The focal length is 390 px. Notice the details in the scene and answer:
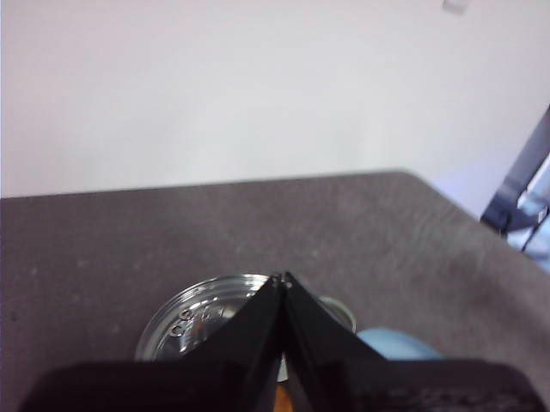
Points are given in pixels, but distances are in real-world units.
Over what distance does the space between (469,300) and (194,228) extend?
559mm

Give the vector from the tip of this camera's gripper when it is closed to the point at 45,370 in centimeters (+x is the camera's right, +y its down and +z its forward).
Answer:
(-28.8, 17.3, 34.4)

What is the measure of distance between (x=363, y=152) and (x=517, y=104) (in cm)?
63.8

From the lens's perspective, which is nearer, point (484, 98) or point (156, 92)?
point (156, 92)

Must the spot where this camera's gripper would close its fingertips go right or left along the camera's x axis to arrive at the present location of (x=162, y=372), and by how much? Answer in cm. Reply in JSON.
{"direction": "left", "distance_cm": 1.7}

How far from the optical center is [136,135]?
0.763 m

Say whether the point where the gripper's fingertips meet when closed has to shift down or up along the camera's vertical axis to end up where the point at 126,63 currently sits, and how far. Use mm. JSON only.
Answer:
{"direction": "up", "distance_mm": 275}

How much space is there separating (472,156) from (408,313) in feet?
2.959

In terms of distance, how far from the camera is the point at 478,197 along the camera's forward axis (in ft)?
5.248

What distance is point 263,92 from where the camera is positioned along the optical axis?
0.843m

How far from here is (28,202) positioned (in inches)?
28.08

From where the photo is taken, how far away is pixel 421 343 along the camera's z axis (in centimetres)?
63.7

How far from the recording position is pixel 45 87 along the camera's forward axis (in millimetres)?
644

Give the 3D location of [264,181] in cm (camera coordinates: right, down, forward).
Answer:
(-4.3, -6.3, 98.3)

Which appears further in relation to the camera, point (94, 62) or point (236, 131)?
point (236, 131)

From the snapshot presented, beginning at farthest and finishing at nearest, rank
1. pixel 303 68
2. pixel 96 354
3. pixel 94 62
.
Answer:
pixel 303 68, pixel 94 62, pixel 96 354

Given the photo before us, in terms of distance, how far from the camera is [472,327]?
714 mm

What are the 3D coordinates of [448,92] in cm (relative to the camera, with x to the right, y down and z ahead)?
(47.9, -32.9, 112.7)

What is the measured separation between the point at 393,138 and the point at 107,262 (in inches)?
32.96

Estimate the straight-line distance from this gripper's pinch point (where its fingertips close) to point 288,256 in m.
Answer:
0.633

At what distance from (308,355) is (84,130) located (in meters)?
0.747

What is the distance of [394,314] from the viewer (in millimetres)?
695

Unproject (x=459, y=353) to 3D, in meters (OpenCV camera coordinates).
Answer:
(0.297, 0.245, 0.655)

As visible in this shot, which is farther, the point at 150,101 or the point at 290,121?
the point at 290,121

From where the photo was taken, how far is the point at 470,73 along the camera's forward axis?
1123 mm

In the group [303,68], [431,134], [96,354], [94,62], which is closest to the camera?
[96,354]

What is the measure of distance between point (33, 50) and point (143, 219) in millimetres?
328
